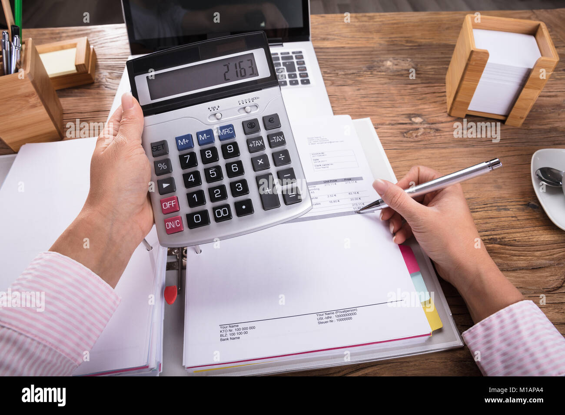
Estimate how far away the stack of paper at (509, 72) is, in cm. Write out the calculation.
Edges: (504, 31), (504, 115)
Physical span across the view ≈ 14.4 cm
Apparent span = 115 − 31 = 84 px
Focal length ≈ 360 px
Depth = focal length × physical span ÷ apparent span = 360 × 14.4 ÷ 84 = 61.7 cm
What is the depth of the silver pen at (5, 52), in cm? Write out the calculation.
Edges: (5, 30), (6, 74)
Physical span across the view ≈ 6.6 cm
Apparent span = √((6 − 5)² + (74 − 30)²) = 44 px
Depth = focal length × physical span ÷ apparent span = 360 × 6.6 ÷ 44 = 54.0 cm
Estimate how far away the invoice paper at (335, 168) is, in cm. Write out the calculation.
Edges: (334, 115), (334, 216)
Physical span across the view ≈ 16.4 cm
Apparent span = 216 − 115 = 101 px
Depth = focal length × physical span ÷ apparent span = 360 × 16.4 ÷ 101 = 58.5 cm
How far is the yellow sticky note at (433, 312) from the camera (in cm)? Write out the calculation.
Edges: (426, 300), (438, 329)
Physical span across the view ≈ 4.1 cm
Apparent span = √((438 − 426)² + (329 − 300)²) = 31 px
Depth = focal length × physical span ÷ apparent span = 360 × 4.1 ÷ 31 = 47.6 cm
